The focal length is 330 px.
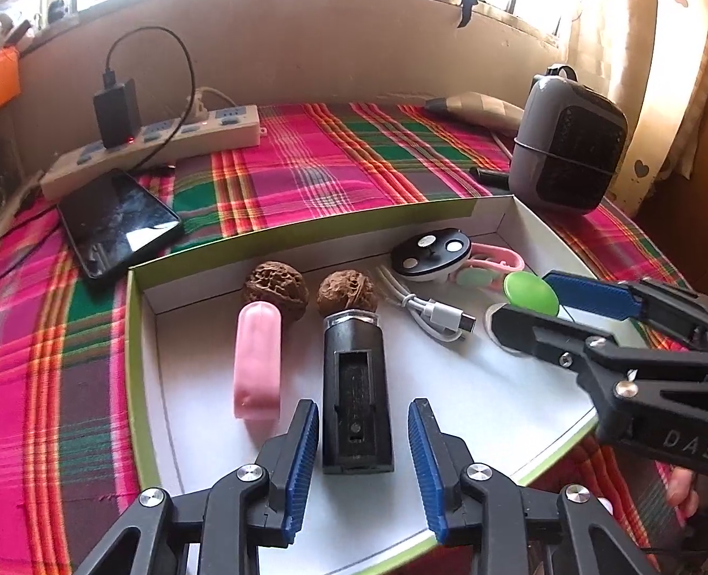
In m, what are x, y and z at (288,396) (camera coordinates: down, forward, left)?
(0.046, 0.135, 0.028)

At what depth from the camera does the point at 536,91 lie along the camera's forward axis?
0.704 ft

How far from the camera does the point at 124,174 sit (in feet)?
0.800

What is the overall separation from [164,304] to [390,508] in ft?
0.469

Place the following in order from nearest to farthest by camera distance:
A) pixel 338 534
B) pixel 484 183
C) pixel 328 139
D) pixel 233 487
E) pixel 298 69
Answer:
1. pixel 233 487
2. pixel 338 534
3. pixel 484 183
4. pixel 328 139
5. pixel 298 69

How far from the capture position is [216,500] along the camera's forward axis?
0.201ft

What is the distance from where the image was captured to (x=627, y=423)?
6.5 cm

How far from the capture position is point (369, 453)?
0.338 ft

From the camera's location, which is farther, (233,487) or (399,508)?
(399,508)

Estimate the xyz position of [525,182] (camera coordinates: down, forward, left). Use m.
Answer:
(-0.098, 0.260, -0.151)

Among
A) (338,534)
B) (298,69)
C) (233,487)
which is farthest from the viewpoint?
(298,69)

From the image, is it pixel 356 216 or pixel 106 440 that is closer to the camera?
pixel 106 440

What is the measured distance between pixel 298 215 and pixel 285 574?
20.4cm

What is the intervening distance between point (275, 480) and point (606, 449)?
0.552 feet

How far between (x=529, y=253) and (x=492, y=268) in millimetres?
54

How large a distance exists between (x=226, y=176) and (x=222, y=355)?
0.172m

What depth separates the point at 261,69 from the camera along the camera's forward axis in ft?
1.246

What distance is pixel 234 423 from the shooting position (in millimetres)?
123

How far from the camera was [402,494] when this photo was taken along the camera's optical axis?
111 mm

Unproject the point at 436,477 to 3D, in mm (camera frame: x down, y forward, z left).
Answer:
(47, 71, -21)

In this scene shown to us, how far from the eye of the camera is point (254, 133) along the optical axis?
11.70 inches

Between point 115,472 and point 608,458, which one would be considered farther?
point 608,458

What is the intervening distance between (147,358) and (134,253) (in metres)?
0.091
